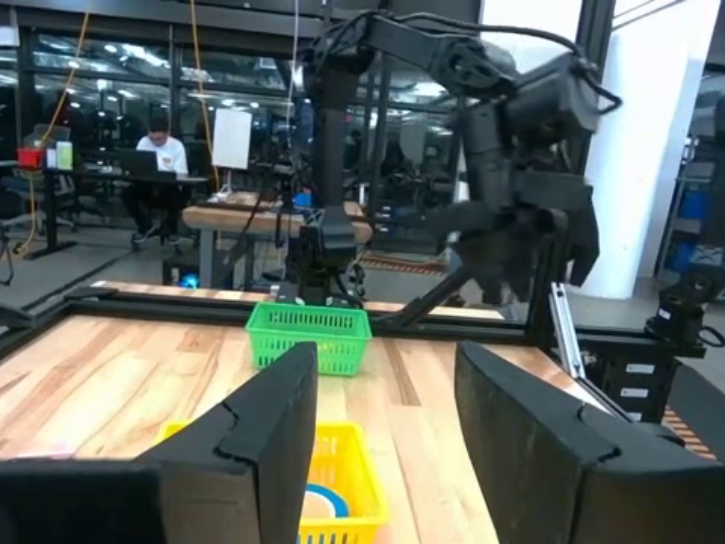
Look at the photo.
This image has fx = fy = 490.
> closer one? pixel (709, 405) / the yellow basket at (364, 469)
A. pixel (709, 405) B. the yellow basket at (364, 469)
B
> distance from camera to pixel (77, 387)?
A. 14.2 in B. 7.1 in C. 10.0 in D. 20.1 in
D
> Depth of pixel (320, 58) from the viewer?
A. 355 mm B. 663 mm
B
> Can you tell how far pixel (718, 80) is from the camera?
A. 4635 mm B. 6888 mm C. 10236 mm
A
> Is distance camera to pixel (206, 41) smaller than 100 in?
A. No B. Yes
A
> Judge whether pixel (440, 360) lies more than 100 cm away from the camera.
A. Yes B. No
B
